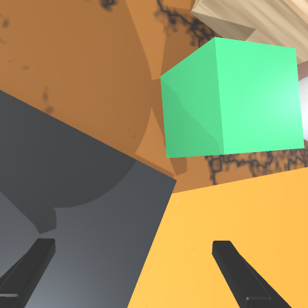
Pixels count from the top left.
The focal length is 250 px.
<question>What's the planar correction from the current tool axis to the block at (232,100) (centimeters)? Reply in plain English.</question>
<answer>Needs 4.2cm right and 6.2cm up to point at the block at (232,100).</answer>
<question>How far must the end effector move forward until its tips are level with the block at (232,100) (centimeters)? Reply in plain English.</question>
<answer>That'd be 0.8cm.</answer>
